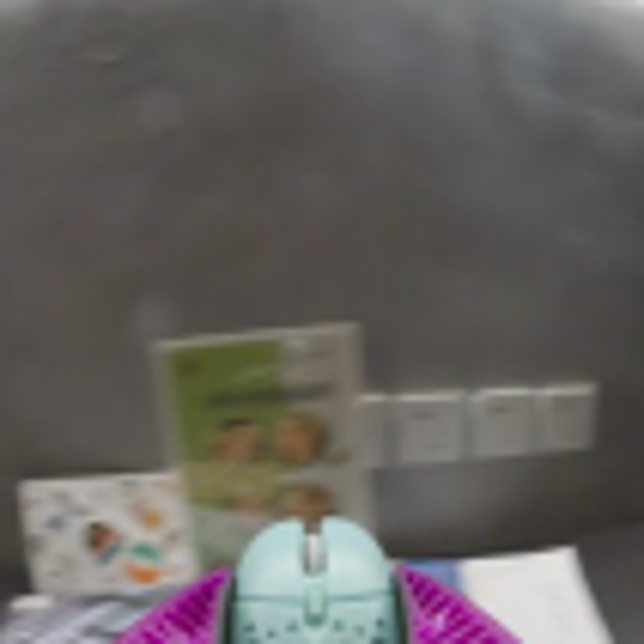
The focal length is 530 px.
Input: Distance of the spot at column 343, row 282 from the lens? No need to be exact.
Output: 64cm
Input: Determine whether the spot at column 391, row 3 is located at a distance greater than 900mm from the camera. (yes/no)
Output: no
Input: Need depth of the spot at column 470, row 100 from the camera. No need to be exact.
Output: 65cm
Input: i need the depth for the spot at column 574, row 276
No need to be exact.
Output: 67cm
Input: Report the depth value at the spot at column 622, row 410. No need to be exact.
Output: 68cm
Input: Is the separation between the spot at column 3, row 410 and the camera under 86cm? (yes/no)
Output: yes
